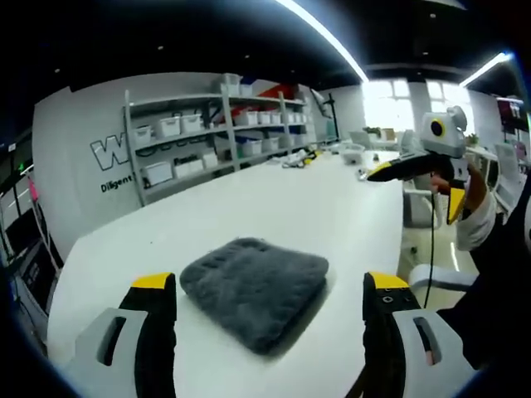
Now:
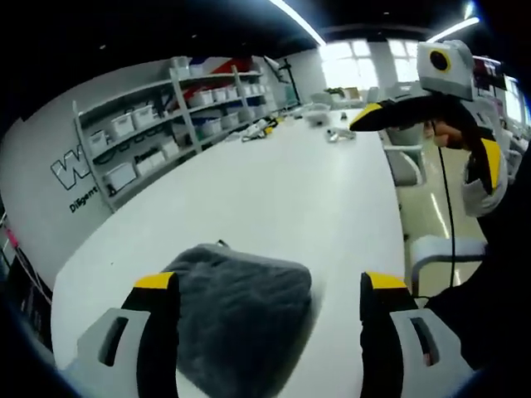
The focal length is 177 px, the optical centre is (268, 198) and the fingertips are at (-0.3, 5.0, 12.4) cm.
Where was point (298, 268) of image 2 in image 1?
[319, 258]
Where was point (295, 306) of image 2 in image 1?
[312, 282]
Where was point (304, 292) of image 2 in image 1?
[320, 273]
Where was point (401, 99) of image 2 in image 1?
[406, 158]
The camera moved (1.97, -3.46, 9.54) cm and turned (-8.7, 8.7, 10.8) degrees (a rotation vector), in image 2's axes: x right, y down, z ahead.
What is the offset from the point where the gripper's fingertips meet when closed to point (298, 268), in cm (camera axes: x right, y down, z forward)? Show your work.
Same point in image 1: (319, 258)
Lens distortion: small
Corrected for the turn = (319, 258) rotated by (8.7, -8.7, -10.8) degrees = (297, 221)
Shift in y = 221 - 268 = -47 px
Pixels from centre = 221 - 198 = 23 px
Depth = (focal length * move down - pixels from centre * move ahead) / shift = (177 * (-3.46) - 23 * 9.54) / (-47) = (-612.42 - 219.42) / (-47) = -831.84 / (-47) = 17.7 cm
Right of the camera ~ 3.2 cm
Down from the camera ~ 7.5 cm
From the fingertips = (right, down, depth) - fingertips = (3.2, 7.5, 17.7) - (-0.3, 5.0, 12.4) = (3.5, 2.5, 5.3) cm
Between the fingers? no
